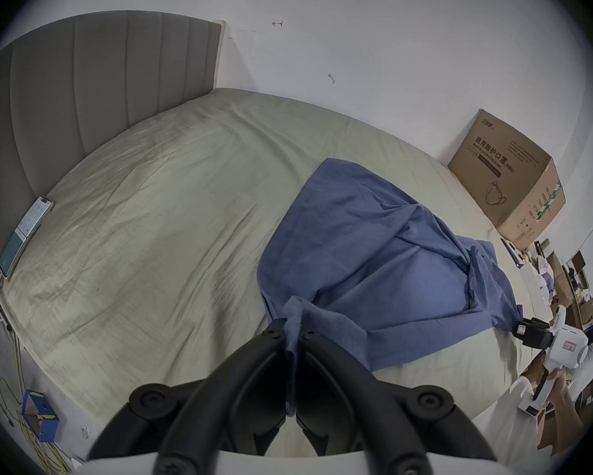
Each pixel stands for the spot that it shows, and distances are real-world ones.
how far away is the point at (185, 81) from the point at (407, 314)
92.9 cm
What distance is the point at (407, 314) from the camera at?
21.0 cm
Can you tell how much farther the camera is from the point at (439, 234) than from the point at (321, 279)?
10.7 cm
I'd like to know which is nearer the camera: the point at (185, 81) or the point at (286, 251).
the point at (286, 251)
How far is the point at (321, 279) from the point at (316, 273)?
0.9 cm
